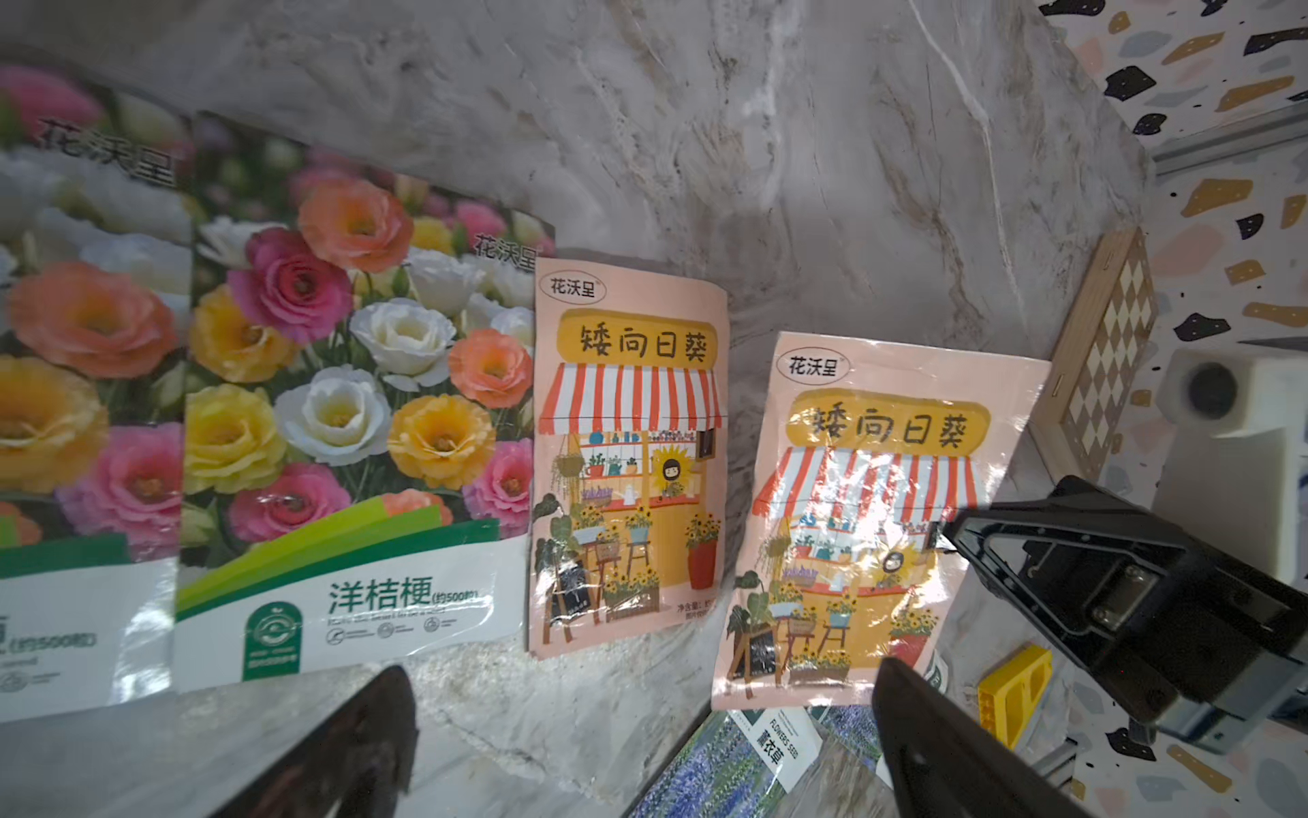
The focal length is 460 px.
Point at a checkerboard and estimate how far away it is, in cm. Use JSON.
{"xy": [1110, 319], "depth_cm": 47.2}
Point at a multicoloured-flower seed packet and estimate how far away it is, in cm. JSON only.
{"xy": [361, 376], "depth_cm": 16.8}
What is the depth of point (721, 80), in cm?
23.8
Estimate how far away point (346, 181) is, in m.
0.161
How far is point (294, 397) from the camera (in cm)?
15.9
